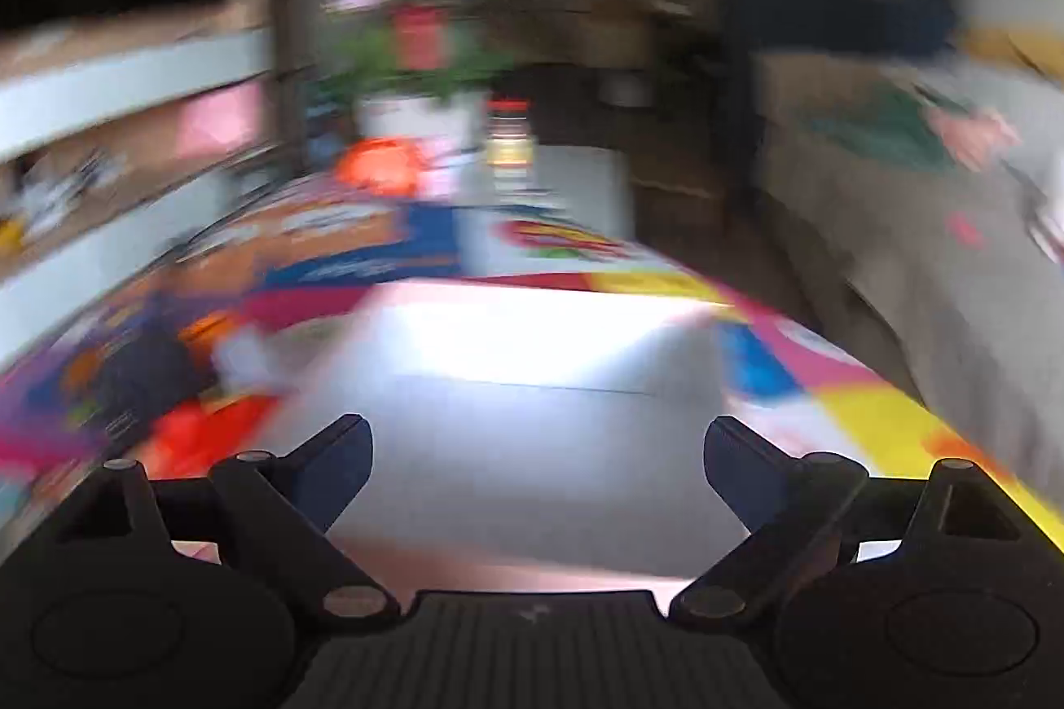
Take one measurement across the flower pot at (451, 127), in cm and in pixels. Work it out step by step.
Physical span ≈ 28.8 cm
Opposite edges: (359, 129), (485, 123)
Span in pixels = sqrt((485 - 359)^2 + (129 - 123)^2) = 126 px
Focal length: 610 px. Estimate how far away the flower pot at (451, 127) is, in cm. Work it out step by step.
Distance from the camera = focal length * physical span / span in pixels = 610 * 28.8 / 126 = 139.4 cm
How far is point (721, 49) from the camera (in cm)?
204.2
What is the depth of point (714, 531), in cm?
25.6
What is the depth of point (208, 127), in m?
2.249
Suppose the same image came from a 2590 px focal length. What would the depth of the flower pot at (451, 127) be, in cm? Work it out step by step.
Distance from the camera = focal length * physical span / span in pixels = 2590 * 28.8 / 126 = 592.0 cm
